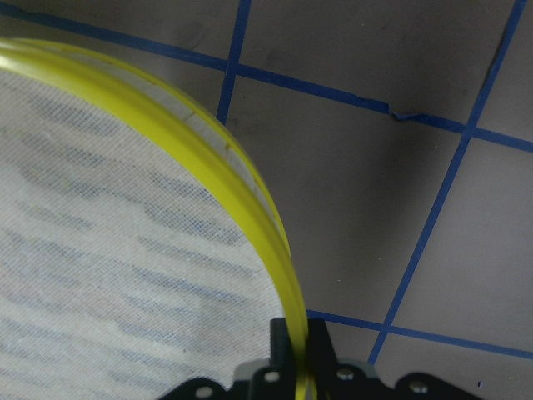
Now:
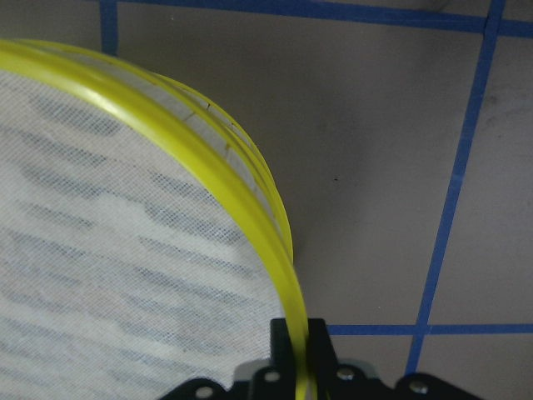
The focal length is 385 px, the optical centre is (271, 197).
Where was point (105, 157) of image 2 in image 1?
moved
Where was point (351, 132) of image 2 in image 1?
hidden
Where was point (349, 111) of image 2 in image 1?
hidden
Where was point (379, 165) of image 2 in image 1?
hidden
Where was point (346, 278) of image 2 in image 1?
hidden
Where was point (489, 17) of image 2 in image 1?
[227, 60]
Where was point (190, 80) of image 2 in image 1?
hidden
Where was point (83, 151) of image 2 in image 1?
moved
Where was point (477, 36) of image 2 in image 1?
[219, 72]
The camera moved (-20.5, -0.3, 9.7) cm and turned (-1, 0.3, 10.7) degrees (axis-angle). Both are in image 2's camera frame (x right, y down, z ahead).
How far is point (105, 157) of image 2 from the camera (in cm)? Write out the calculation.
Match in image 1: it moved, so can't triangulate
Depth ≈ 14.2 cm
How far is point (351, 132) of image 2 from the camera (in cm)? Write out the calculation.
Match in image 1: hidden, so can't triangulate
Depth ≈ 26.4 cm
